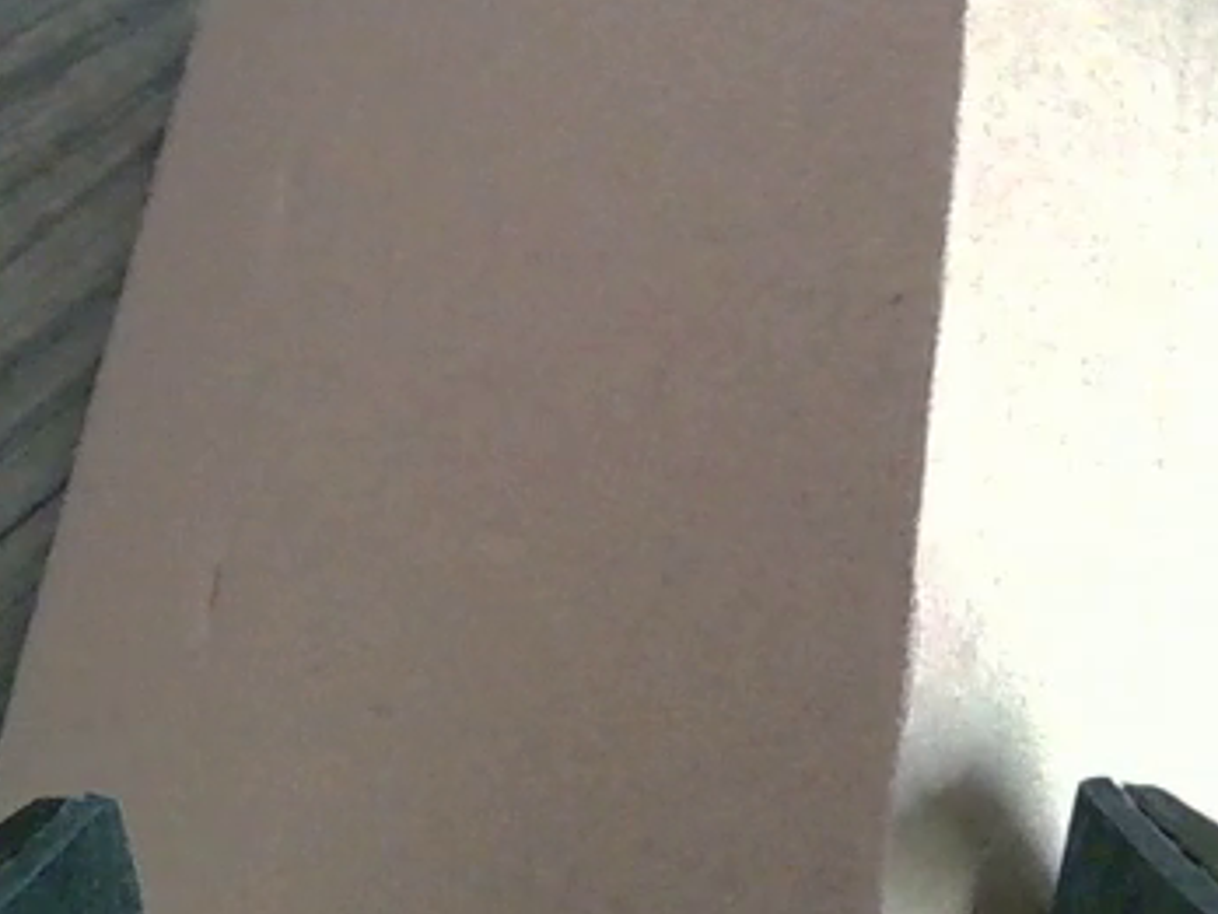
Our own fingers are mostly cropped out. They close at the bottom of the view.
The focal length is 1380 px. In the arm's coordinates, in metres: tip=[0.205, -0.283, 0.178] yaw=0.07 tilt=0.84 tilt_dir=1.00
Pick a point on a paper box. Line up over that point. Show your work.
Paper box: pixel (712, 421)
Spot straight below the gripper: (389, 825)
Offset right in the picture ≈ 0.014 m
Offset up in the picture ≈ 0.034 m
Picture right, in the arm's axes = (cos(yaw), sin(yaw)) = (cos(0.07), sin(0.07)) = (0.998, 0.070)
Picture up, in the arm's axes = (-sin(yaw), cos(yaw)) = (-0.070, 0.998)
Move = offset right × picture right + offset up × picture up = 0.014 × (0.998, 0.070) + 0.034 × (-0.070, 0.998) = (0.012, 0.035) m
Goal = tip + move = (0.205, -0.283) + (0.012, 0.035) = (0.217, -0.248) m
Length of the move = √(0.012² + 0.035²) = 0.037 m
Lined up already (within 0.02 m)? 0.037 ≥ 0.02, so no
